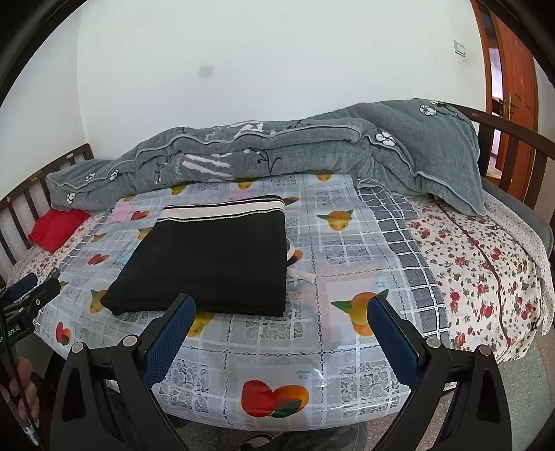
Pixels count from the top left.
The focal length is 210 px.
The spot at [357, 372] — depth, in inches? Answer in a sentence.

The range from the camera to the spot at [357, 372] is 8.4 inches.

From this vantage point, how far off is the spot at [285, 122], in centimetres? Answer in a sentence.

Seen from the camera, the spot at [285, 122] lies at a depth of 63.1 centimetres.

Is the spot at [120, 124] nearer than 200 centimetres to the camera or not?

Yes

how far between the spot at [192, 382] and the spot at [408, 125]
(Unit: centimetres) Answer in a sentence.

Going straight from the spot at [192, 382] to the spot at [408, 125] covers 79.1 centimetres.

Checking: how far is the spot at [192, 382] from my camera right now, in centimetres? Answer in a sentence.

The estimated depth of the spot at [192, 382] from the camera is 21.2 centimetres.

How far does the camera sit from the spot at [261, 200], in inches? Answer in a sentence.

The depth of the spot at [261, 200] is 16.9 inches.

